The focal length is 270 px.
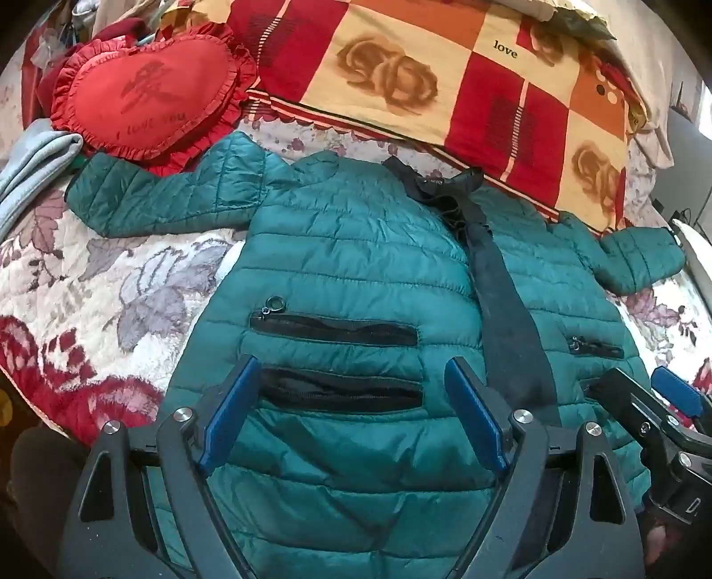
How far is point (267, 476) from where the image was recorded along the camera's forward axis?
116 mm

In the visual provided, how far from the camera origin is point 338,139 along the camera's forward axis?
16.96 inches

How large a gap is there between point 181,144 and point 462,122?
0.514 metres

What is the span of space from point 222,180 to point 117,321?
19.3 centimetres

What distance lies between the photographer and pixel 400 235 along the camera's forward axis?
0.247 m

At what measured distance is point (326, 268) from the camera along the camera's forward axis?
211 mm

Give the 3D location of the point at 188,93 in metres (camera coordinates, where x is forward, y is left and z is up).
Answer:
(0.330, 0.295, 0.358)

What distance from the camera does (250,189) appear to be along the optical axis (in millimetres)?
281

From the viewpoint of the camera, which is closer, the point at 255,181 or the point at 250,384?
the point at 250,384

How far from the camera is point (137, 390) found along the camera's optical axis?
15.0 centimetres

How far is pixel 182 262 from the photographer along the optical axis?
0.767 ft

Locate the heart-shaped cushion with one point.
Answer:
(147, 96)

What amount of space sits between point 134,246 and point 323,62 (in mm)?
448

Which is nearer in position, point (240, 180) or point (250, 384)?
point (250, 384)

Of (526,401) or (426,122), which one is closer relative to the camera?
(526,401)

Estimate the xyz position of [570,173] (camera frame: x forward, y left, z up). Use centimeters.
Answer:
(41.1, -47.1, 25.4)

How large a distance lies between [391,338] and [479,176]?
39.3 cm

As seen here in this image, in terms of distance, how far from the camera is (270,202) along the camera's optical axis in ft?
0.873
